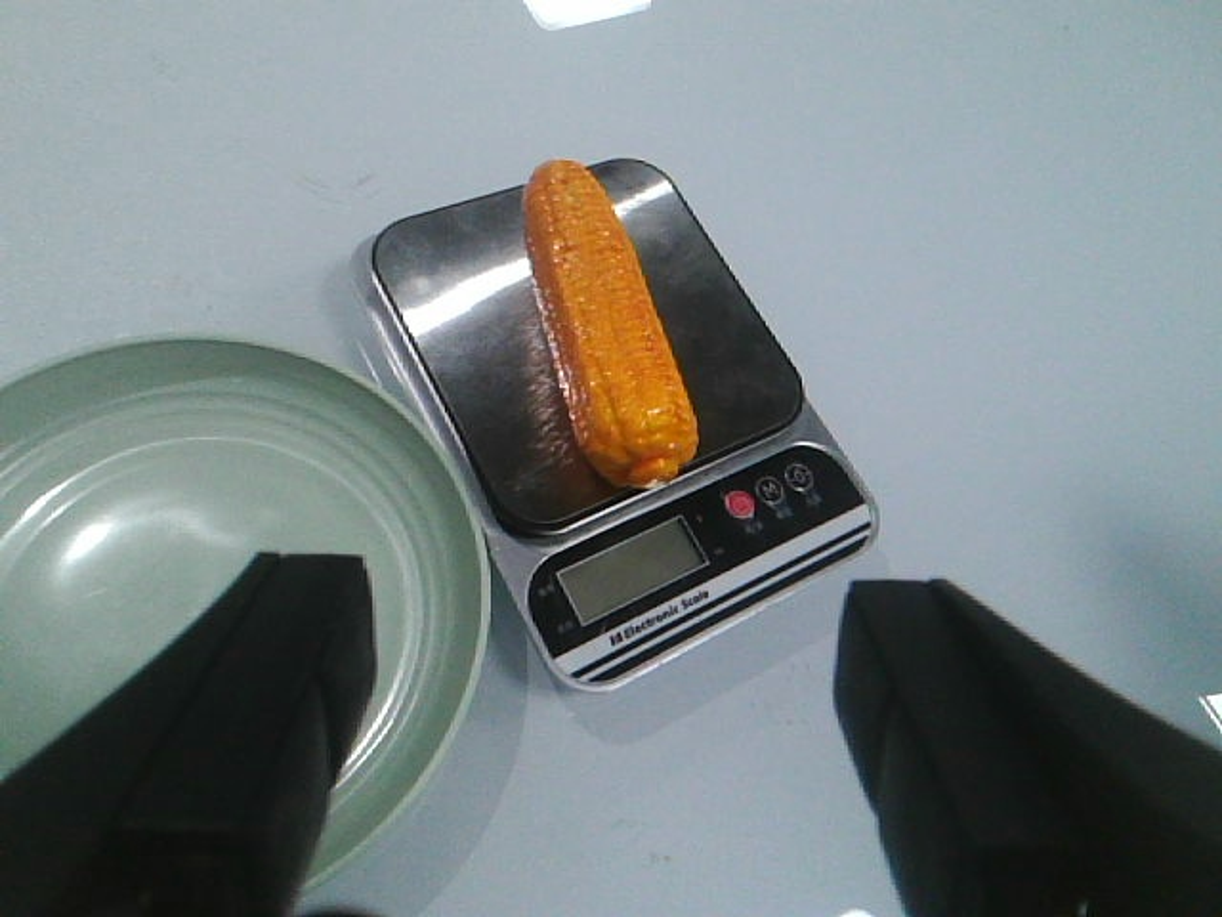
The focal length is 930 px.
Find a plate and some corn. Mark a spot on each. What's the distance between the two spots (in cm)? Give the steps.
Plate: pixel (163, 459), depth ≈ 33.6 cm
Corn: pixel (617, 371), depth ≈ 31.2 cm
Difference across the image ≈ 16.5 cm
Depth difference = 33.6 − 31.2 = 2.4 cm
Distance = √(difference across the image² + depth difference²) = √(16.5² + 2.4²) = 16.7 cm
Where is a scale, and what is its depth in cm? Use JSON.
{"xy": [621, 577], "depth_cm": 33.5}
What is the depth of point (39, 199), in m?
0.385
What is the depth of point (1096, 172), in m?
0.525
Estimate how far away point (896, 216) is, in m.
0.479
